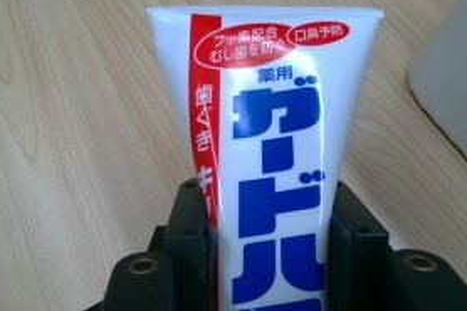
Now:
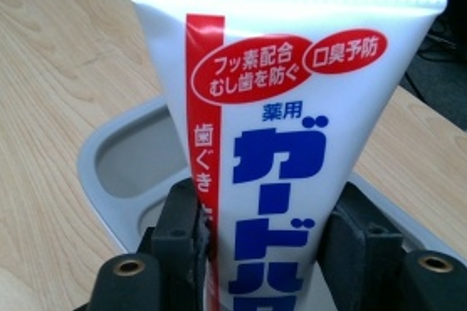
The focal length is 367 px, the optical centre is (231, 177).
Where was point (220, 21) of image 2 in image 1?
moved
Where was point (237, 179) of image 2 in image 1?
moved
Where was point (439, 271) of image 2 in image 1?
on the gripper
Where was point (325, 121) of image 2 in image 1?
moved
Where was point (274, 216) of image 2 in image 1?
moved
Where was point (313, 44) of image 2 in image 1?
moved
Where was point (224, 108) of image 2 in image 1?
moved
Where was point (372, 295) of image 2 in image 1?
on the gripper
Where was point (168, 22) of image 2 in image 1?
moved
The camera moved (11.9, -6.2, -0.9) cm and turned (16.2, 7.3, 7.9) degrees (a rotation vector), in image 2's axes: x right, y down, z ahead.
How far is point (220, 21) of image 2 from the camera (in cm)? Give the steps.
Same point in image 1: it moved, so can't triangulate
Depth ~ 5.7 cm
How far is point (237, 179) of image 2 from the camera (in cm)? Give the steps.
Same point in image 1: it moved, so can't triangulate
Depth ~ 7.4 cm
